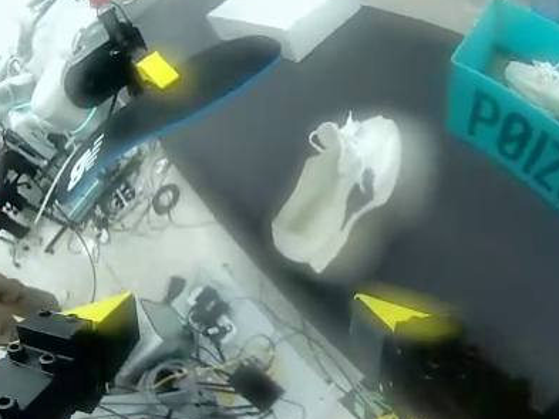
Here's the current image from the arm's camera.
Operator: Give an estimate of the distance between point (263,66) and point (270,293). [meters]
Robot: The direct distance between point (263,66) and point (270,293) works out to 1.09 m.
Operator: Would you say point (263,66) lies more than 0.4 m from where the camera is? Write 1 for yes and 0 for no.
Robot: 0
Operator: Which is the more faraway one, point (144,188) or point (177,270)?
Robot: Between point (144,188) and point (177,270), the one lying at greater depth is point (144,188).
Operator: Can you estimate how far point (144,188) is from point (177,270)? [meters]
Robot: The vector from point (177,270) to point (144,188) has a length of 0.69 m.
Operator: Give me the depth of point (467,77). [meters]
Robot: Relative to the camera, point (467,77) sits at a depth of 0.34 m.
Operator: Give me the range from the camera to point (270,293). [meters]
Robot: The distance from the camera to point (270,293) is 1.21 m.
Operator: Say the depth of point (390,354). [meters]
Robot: The scene depth at point (390,354) is 0.07 m.
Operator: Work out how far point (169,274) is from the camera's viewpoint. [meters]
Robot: The depth of point (169,274) is 1.47 m.
